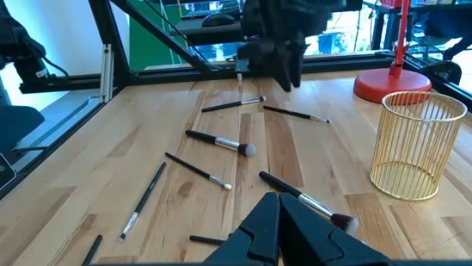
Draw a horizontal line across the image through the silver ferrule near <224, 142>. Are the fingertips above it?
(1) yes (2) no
(2)

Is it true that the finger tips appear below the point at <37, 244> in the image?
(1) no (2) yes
(1)

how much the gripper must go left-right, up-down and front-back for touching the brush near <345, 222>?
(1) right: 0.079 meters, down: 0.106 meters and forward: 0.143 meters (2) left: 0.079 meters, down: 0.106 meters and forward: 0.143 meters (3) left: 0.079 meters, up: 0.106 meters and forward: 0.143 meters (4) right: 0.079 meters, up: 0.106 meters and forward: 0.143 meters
(1)

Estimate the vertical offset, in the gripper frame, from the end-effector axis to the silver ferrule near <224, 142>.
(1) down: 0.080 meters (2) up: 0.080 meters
(1)

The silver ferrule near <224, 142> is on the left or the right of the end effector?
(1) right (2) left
(2)

